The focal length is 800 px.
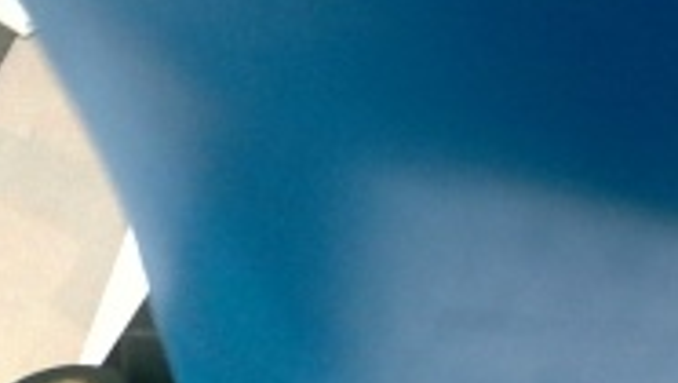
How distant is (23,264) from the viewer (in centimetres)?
128.4

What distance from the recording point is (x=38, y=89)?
5.203 ft

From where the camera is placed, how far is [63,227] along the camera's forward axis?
1331 millimetres

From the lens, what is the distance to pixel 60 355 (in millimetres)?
1161

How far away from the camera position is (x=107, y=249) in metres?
1.29

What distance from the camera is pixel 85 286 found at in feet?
4.08

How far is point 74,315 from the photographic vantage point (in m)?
1.21
